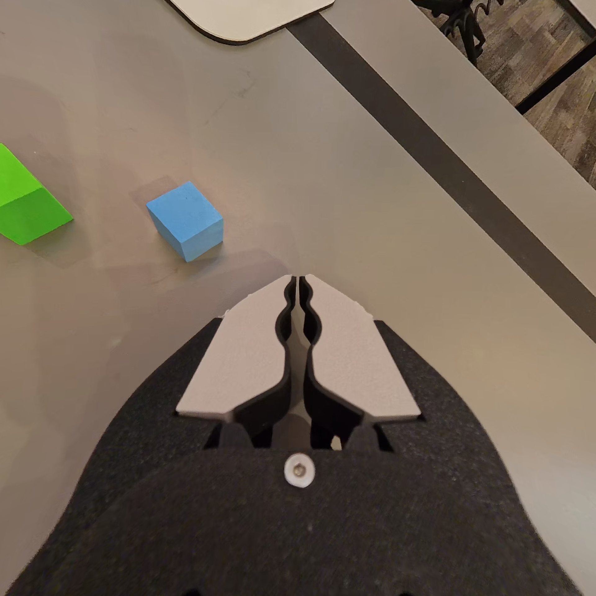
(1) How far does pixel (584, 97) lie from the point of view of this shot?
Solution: Roughly 2.144 m
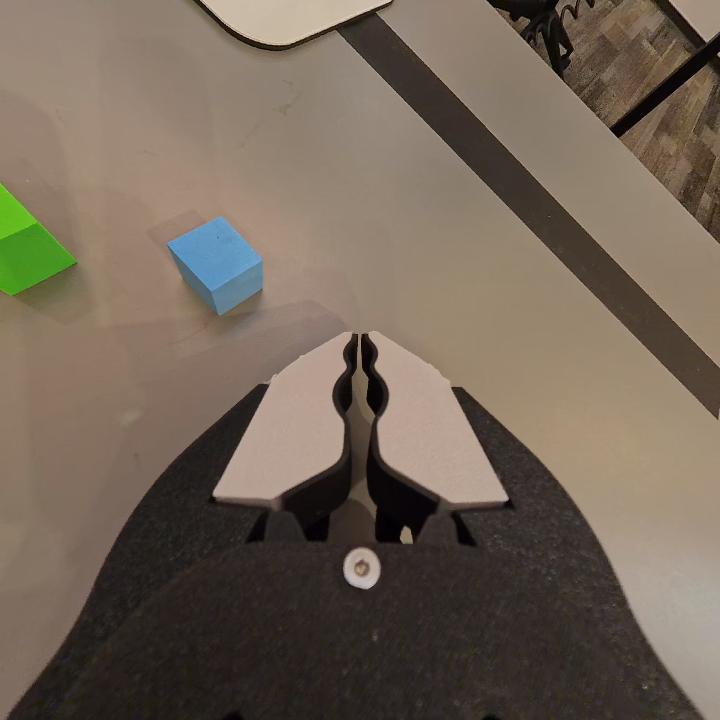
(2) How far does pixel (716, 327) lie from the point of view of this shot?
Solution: Roughly 0.263 m
